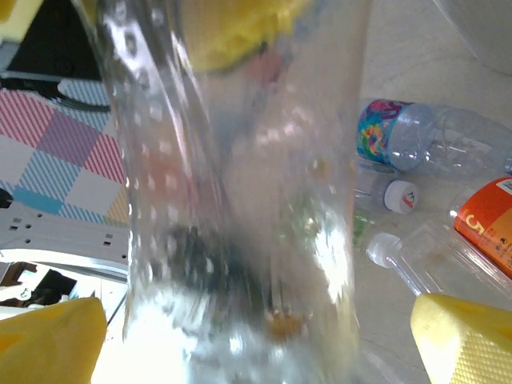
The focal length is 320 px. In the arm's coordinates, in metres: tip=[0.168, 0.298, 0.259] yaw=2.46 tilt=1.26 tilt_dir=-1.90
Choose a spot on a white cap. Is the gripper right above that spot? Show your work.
White cap: at (400, 195)
Where the gripper would land: (506, 381)
Gap right in the image ≈ -0.013 m
Gap up in the image ≈ 0.156 m
Image right, in the arm's axes = (cos(yaw), sin(yaw)) = (cos(2.46), sin(2.46)) = (-0.777, 0.630)
Image up, in the arm's axes = (-sin(yaw), cos(yaw)) = (-0.630, -0.777)
Move = gap right × image right + gap up × image up = -0.013 × (-0.777, 0.630) + 0.156 × (-0.630, -0.777) = (-0.088, -0.129) m
New position = tip + move = (0.168, 0.298) + (-0.088, -0.129) = (0.080, 0.169) m
Distance to move = √((-0.088)² + (-0.129)²) = 0.156 m
Lined up (within 0.02 m)? 0.156 ≥ 0.02, so no
